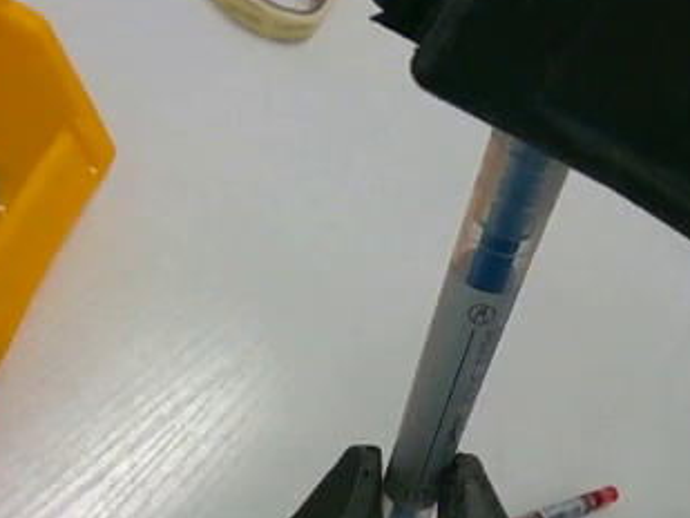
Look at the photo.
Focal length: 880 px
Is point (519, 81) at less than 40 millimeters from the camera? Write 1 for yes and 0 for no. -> 0
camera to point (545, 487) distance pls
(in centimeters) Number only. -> 43.9
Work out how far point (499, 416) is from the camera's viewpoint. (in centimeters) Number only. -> 44.8
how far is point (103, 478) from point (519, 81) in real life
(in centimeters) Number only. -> 30.0
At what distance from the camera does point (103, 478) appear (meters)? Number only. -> 0.342
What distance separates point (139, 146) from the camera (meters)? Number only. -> 0.428
